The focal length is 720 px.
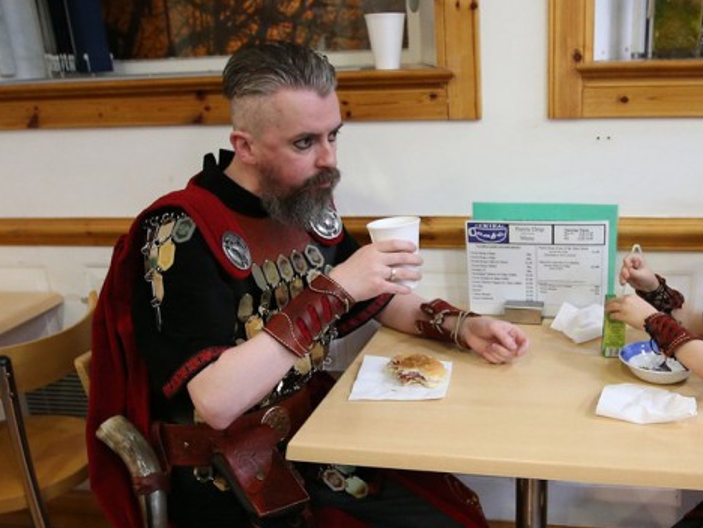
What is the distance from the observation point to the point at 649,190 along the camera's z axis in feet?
5.24

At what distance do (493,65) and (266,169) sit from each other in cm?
62

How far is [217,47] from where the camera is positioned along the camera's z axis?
2.09 meters

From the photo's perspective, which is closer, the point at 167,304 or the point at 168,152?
the point at 167,304

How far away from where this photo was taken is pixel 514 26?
63.4 inches

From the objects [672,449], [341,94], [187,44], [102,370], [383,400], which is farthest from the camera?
[187,44]

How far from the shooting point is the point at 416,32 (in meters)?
1.88

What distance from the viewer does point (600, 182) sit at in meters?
1.63

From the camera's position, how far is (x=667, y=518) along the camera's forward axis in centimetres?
175

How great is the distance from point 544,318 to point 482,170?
40 centimetres

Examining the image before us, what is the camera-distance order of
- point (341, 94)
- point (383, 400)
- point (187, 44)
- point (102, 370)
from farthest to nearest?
point (187, 44) > point (341, 94) > point (102, 370) > point (383, 400)

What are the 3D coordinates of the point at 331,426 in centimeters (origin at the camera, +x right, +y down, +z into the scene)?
(-3, 26, 113)

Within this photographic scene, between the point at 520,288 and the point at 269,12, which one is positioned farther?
the point at 269,12

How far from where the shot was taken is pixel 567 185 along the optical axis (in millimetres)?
1649

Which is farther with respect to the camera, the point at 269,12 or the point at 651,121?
the point at 269,12

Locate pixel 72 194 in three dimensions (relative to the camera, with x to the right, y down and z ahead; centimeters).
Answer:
(-70, -17, 209)

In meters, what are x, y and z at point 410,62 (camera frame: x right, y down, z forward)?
(0.17, -0.52, 1.93)

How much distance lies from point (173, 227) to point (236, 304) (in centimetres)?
16

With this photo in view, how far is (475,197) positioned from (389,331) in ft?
1.34

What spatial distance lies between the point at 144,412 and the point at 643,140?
46.8 inches

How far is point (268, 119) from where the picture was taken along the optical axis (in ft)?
4.28

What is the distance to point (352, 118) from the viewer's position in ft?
5.80

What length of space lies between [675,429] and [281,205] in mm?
795
